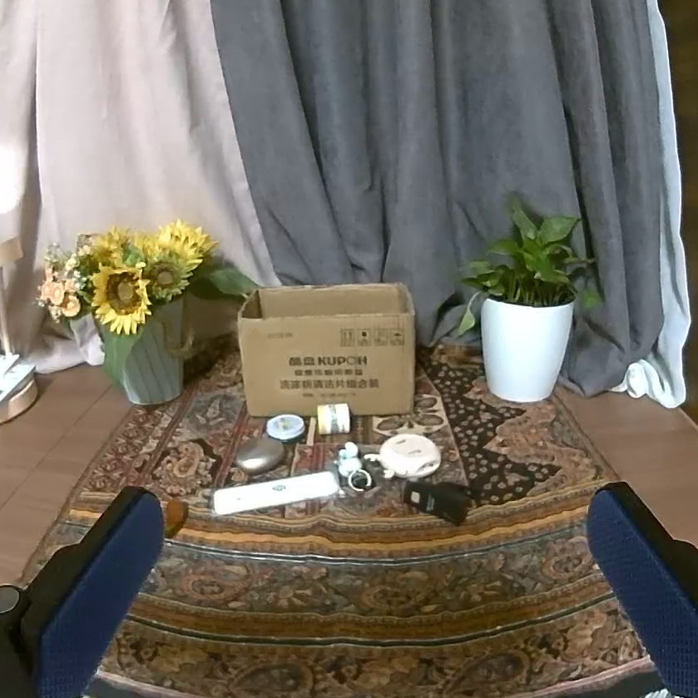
- Panning which way, left or right, would bring the white plant pot seen at (524, 340) through the centre of the view before it exits?
- right
- If this photo were rotated 90 degrees counterclockwise, would the white plant pot seen at (524, 340) end up nearer the top or bottom?
- top
